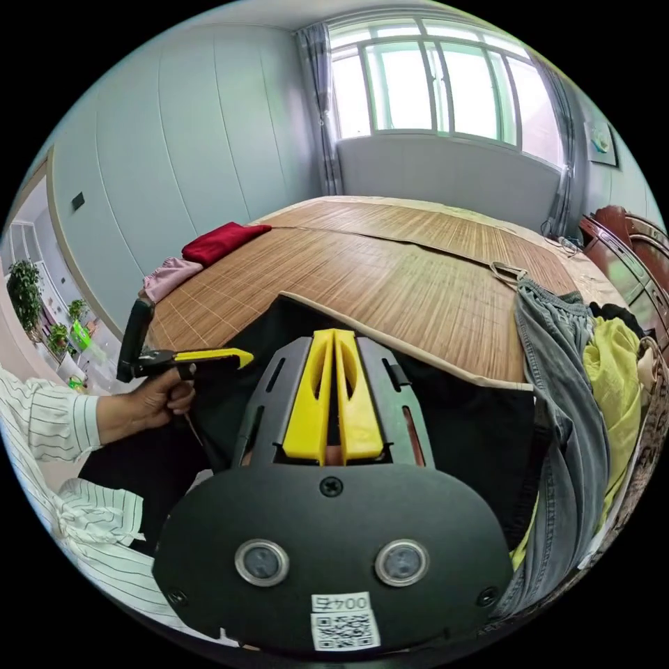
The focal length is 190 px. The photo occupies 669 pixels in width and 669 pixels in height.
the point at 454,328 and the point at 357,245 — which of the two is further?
the point at 357,245

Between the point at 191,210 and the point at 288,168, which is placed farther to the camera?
the point at 288,168

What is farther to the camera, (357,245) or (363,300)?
(357,245)

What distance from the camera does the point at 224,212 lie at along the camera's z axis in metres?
1.37

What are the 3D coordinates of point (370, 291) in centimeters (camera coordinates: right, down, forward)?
(7.7, -11.3, 44.0)

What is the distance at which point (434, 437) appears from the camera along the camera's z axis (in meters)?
0.20

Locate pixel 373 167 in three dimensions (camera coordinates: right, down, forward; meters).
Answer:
(0.401, -1.882, 1.605)

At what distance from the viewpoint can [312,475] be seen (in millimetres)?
47

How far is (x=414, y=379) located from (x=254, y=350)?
27.3 cm

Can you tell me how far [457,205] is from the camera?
1384 millimetres

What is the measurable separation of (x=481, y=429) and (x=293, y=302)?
14.80 inches

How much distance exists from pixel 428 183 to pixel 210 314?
2154 mm

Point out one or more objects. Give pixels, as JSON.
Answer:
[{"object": "yellow-green garment", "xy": [615, 376]}]

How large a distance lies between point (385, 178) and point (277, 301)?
7.104 ft

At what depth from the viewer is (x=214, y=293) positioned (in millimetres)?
527

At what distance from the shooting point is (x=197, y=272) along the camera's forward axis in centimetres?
68.3

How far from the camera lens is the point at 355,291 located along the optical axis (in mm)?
447

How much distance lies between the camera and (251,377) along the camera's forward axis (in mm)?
299
